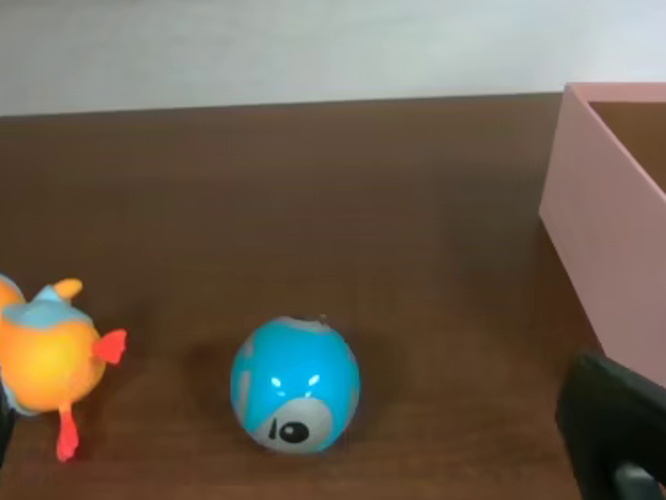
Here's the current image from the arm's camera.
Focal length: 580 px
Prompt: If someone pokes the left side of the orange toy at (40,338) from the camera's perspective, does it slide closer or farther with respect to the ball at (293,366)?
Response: Closer.

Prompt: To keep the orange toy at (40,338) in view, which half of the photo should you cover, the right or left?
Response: Right.

